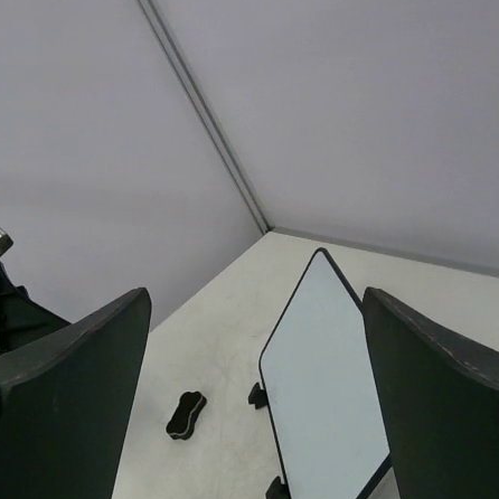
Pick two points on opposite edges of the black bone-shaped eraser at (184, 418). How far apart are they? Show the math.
Real size ≈ 7.4 cm
Opposite edges: (175, 438), (197, 392)
Size in pixels = √((197 - 175)² + (438 - 392)²) = 51 px
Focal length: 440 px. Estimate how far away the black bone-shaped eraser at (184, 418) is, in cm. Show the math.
Distance from the camera = focal length × real size / size in pixels = 440 × 7.4 / 51 = 63.8 cm
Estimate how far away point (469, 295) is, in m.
0.615
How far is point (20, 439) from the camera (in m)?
0.071
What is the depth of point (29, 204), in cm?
80.0
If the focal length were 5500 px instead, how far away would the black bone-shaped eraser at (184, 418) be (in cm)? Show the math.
Distance from the camera = focal length × real size / size in pixels = 5500 × 7.4 / 51 = 798.0 cm
